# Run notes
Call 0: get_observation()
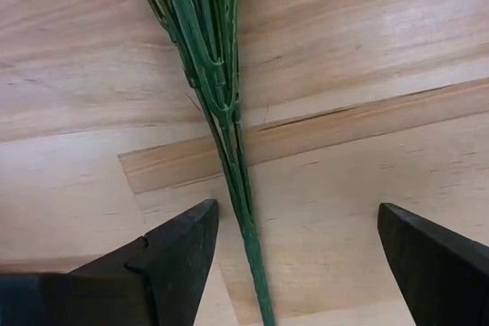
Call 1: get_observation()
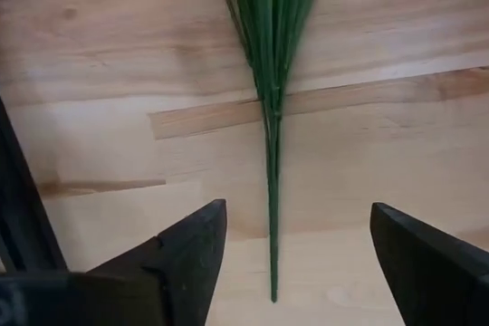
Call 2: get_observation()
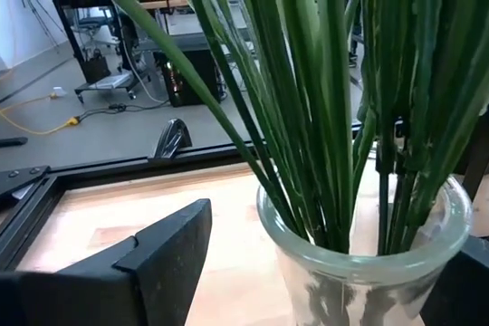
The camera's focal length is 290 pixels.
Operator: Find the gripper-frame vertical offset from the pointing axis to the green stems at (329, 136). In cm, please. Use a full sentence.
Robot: In the end effector frame, the vertical misalignment between the approach axis and the green stems at (329, 136) is 3.8 centimetres up.
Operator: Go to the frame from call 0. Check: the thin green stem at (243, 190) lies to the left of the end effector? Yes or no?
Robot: Yes.
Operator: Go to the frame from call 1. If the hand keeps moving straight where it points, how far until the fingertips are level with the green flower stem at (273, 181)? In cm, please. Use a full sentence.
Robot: For the fingertips to be even with the green flower stem at (273, 181), the arm must advance 6.8 centimetres.
